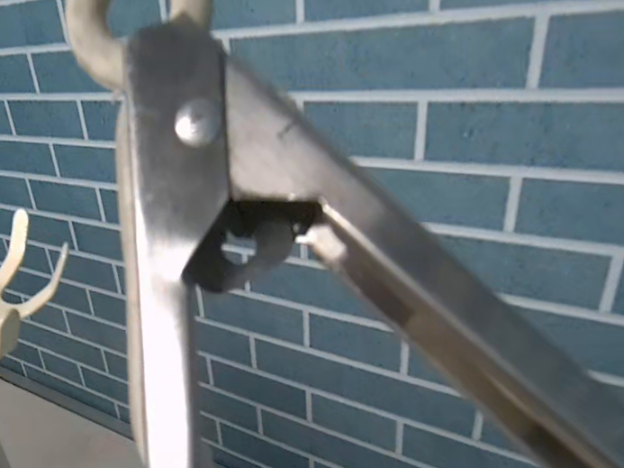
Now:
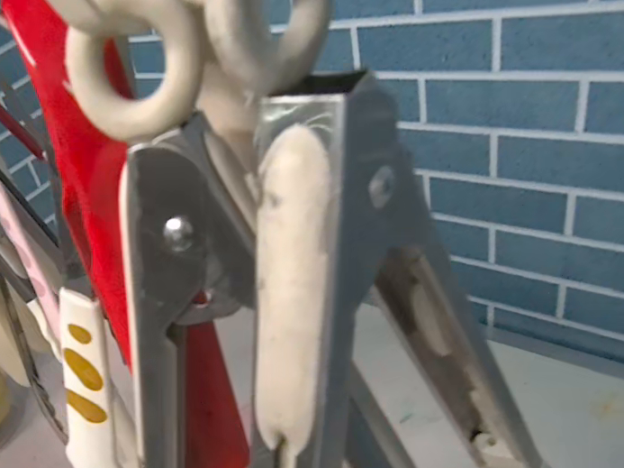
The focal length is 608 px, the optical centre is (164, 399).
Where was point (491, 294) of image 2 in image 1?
[266, 460]
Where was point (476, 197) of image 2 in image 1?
[244, 381]
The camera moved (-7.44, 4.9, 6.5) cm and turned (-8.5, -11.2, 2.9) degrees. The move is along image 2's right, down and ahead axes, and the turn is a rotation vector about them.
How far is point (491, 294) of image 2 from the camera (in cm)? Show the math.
Same point in image 1: (266, 460)
Lens distortion: small, but non-square pixels can throw off triangulation
Estimated depth ≈ 59.6 cm
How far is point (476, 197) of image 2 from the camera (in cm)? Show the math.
Same point in image 1: (244, 381)
Lens distortion: small, but non-square pixels can throw off triangulation
Estimated depth ≈ 54.7 cm
